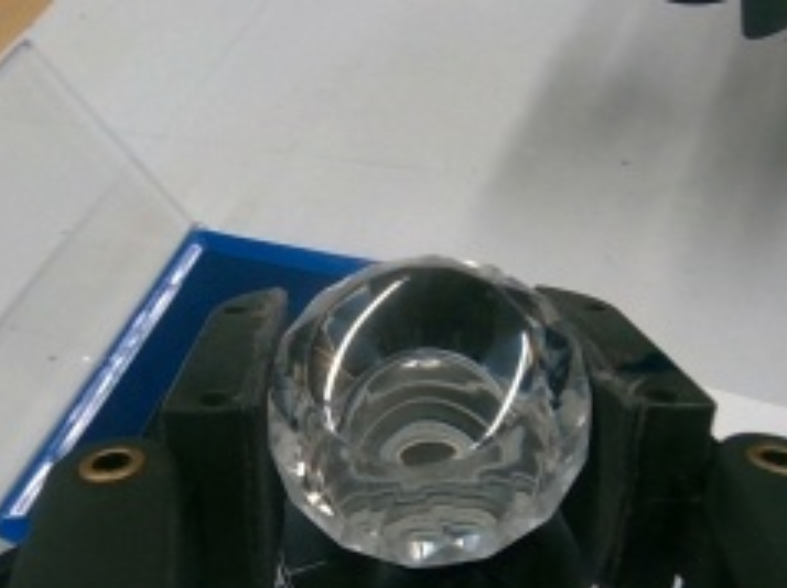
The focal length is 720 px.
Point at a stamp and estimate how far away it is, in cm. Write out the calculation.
Pixel: (431, 411)
Edges: (429, 259), (429, 566)
Size in the image = 566 - 259 = 307 px
Real size ≈ 4.3 cm
Depth = focal length × real size / size in the image = 720 × 4.3 / 307 = 10.1 cm
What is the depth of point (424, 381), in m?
0.10
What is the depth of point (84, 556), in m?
0.06
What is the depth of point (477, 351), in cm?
10.4
